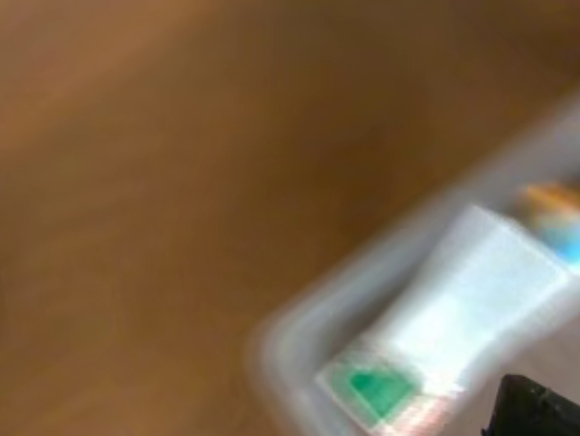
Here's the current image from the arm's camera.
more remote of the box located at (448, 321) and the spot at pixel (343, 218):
spot at pixel (343, 218)
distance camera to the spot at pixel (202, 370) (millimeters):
330
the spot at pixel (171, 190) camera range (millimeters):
356
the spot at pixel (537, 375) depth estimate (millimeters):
311
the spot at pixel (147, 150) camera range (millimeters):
365
